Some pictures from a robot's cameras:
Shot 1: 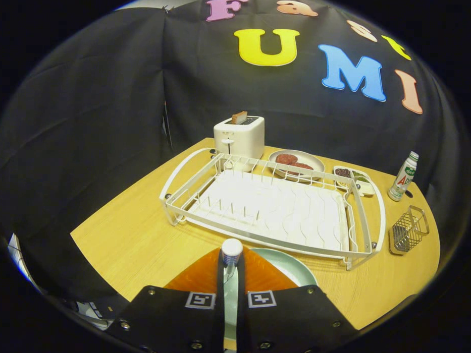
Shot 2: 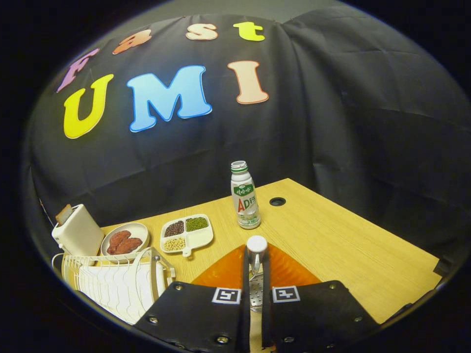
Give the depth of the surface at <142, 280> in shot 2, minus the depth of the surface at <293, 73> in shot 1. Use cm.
-36.0

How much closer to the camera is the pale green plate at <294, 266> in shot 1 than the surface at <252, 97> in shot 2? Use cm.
49.0

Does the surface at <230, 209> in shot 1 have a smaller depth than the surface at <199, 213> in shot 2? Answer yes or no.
yes

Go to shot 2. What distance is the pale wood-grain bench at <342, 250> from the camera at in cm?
23.9

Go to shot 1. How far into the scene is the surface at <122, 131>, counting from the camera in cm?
67.4

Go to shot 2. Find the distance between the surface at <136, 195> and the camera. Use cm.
60.8

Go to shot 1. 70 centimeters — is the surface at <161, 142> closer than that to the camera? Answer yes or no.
no

